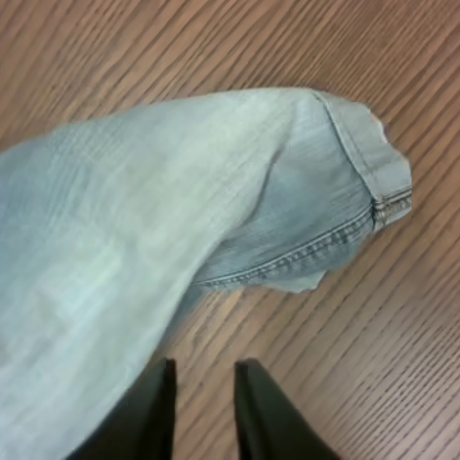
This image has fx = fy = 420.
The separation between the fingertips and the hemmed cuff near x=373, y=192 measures 7.0 inches.
